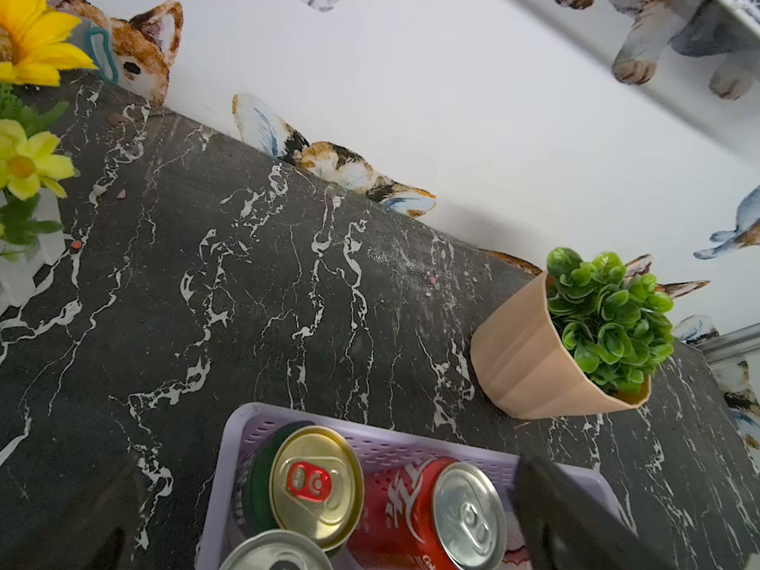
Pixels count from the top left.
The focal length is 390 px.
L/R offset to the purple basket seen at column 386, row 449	3.7cm right.
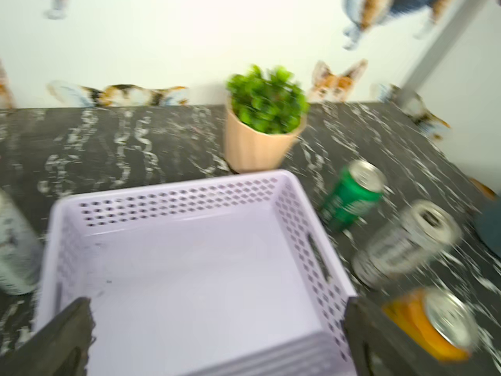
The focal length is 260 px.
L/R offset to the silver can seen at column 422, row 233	23.9cm right.
